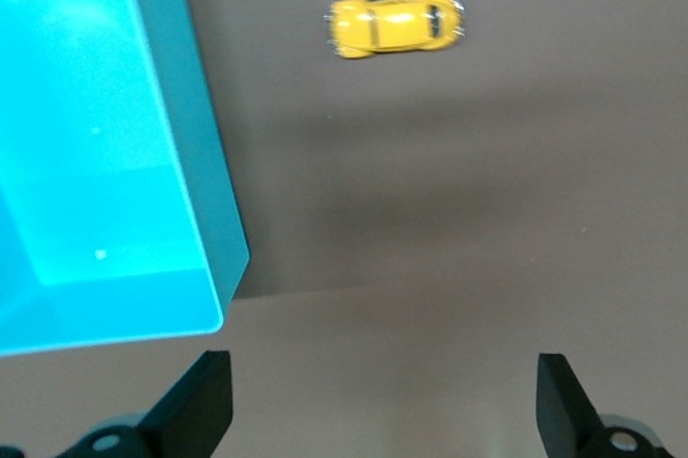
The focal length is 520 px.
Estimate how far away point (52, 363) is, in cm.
55.9
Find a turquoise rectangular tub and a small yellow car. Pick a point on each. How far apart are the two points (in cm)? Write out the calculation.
Turquoise rectangular tub: at (116, 242), depth ≈ 51.3 cm
Small yellow car: at (369, 27), depth ≈ 41.2 cm
Difference across the image ≈ 32.1 cm
Depth difference = 51.3 - 41.2 = 10.1 cm
Straight-line distance = √(difference across the image² + depth difference²) = √(32.1² + 10.1²) = 33.7 cm
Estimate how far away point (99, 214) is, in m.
0.50
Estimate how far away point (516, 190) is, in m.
0.50
